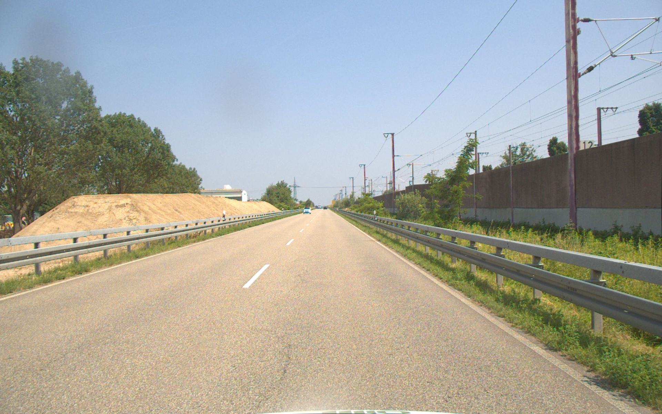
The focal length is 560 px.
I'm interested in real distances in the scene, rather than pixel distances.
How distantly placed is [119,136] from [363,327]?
186 feet

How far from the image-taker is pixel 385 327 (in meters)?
7.18

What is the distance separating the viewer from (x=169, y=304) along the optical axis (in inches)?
347

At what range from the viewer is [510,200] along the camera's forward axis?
101ft

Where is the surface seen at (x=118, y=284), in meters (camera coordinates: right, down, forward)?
(-4.31, 1.52, 11.01)

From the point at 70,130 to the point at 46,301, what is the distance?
31524 mm

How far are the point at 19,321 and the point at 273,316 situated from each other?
343 cm

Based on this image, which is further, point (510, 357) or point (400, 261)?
point (400, 261)

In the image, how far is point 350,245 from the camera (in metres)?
22.5

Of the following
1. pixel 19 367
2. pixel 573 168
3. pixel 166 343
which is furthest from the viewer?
pixel 573 168

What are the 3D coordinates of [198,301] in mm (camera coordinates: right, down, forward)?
(-2236, 1513, 9042)

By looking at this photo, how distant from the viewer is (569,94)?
2305 centimetres

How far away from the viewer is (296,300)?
9.15 meters

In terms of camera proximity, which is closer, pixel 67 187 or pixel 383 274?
pixel 383 274

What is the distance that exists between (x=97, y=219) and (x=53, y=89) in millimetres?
10488

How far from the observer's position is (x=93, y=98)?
3962 centimetres

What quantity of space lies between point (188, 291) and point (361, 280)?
3.57 meters

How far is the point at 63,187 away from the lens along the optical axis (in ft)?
138

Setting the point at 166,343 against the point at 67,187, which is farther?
the point at 67,187

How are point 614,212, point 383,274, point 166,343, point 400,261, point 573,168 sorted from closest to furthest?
point 166,343 < point 383,274 < point 400,261 < point 614,212 < point 573,168

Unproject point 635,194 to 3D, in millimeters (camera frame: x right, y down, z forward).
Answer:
(9907, -303, 18441)

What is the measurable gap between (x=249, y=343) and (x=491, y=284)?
18.9 feet

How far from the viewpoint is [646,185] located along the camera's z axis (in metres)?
17.7
